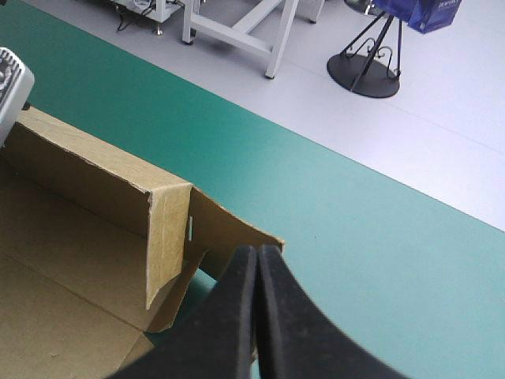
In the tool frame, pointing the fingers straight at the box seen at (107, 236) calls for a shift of 19.4 cm left and 19.2 cm down.
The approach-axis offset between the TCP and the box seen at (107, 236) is 35.3 cm.
